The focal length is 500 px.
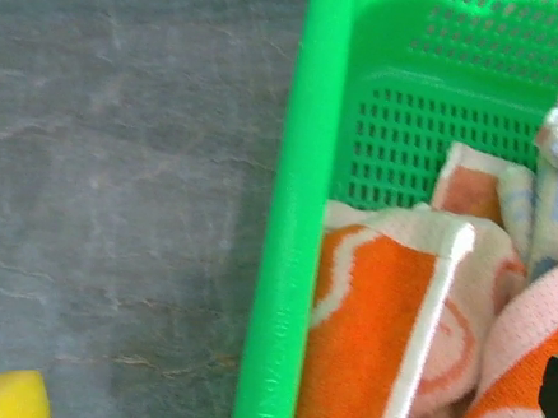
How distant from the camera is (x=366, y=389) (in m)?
0.162

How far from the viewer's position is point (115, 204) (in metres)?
0.244

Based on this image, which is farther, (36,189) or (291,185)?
(36,189)

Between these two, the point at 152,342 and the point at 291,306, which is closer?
the point at 291,306

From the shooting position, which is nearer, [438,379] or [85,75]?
[438,379]

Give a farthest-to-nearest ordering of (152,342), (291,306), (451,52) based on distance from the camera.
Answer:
(451,52)
(152,342)
(291,306)

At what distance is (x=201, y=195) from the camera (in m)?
0.252

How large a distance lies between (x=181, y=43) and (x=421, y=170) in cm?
14.5

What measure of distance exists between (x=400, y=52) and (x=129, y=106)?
0.144 m

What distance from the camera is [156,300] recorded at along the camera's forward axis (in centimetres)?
24.0

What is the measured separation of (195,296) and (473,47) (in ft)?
0.621

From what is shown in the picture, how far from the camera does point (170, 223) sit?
0.247m

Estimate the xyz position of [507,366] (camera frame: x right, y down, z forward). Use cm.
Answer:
(8.1, 5.6, 17.6)

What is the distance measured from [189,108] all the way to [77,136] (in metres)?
0.057

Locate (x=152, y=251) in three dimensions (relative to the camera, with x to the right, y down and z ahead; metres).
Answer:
(-0.061, 0.020, 0.243)

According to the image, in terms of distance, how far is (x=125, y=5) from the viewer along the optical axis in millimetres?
263

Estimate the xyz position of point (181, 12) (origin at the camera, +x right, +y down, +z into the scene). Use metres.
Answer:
(-0.052, -0.106, 0.267)

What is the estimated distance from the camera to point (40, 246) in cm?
23.5

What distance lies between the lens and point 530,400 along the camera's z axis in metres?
0.169

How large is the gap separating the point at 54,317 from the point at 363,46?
19.9cm

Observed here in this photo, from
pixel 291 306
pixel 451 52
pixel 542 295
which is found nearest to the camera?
pixel 291 306

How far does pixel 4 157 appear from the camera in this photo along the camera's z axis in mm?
240

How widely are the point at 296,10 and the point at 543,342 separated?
0.207 metres
